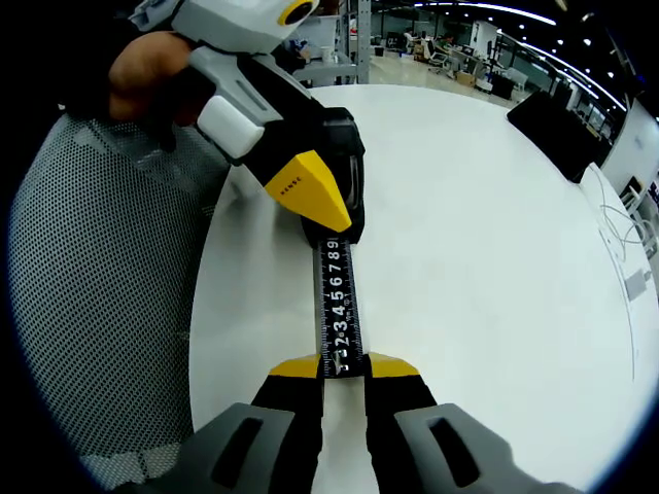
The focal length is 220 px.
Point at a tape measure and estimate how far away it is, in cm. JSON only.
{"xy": [342, 352], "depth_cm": 11.5}
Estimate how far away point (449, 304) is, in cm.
13.8
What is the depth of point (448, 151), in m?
0.23
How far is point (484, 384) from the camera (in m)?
0.10
